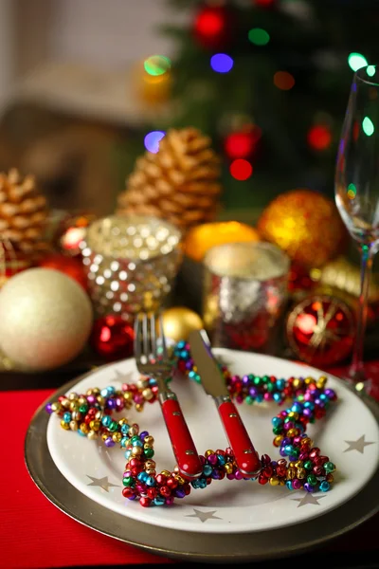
The real width of the gold ball ornament near column 304, row 227 is roughly 0.095 m.
The pine cone near column 175, row 181 has a width of 0.100 m.
The gold ball ornament near column 304, row 227 has a depth from the camera of 1.127 m.
Width-wise, the glass votive holder near column 244, row 295 comes in at 0.079 m.
